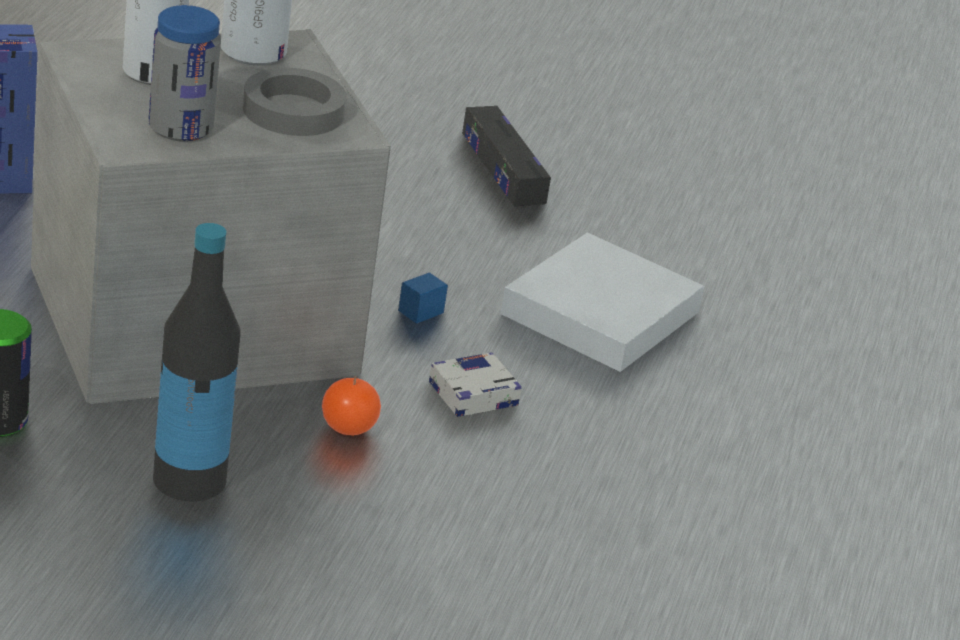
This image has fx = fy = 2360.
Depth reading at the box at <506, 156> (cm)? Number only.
305
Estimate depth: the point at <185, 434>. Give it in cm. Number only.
237
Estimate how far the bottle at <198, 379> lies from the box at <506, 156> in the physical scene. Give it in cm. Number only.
82
